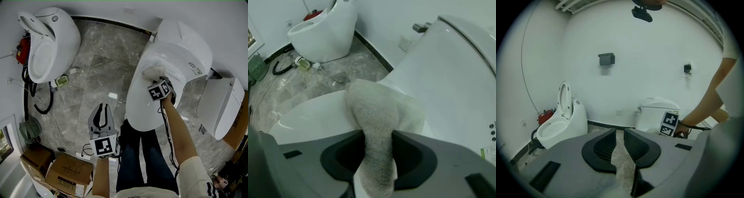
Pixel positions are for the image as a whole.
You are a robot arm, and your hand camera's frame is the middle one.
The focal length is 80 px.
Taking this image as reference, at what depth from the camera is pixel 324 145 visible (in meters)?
0.06

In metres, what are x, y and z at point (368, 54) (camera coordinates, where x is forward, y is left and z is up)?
(0.861, 0.052, 0.537)

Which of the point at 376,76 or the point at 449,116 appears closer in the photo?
the point at 449,116

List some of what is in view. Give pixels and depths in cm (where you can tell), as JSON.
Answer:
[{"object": "lid", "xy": [310, 116]}, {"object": "cloth", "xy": [377, 131], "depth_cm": 9.3}]

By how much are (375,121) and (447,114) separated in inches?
7.47

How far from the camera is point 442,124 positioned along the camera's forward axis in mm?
167

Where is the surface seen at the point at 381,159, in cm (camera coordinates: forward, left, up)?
(8.7, -1.0, -7.6)

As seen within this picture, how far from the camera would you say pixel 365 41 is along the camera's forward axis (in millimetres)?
858

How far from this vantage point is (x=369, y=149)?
0.09 metres

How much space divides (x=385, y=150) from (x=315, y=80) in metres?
0.82

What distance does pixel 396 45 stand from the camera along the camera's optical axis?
0.54 m

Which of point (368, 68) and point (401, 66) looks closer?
point (401, 66)

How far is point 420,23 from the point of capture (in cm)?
27.8

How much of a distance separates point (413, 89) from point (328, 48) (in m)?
0.80

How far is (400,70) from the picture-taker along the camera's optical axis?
0.738 ft

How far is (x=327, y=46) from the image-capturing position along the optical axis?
1.901 feet

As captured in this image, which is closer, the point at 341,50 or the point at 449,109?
the point at 449,109

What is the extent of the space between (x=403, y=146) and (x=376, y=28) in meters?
0.91
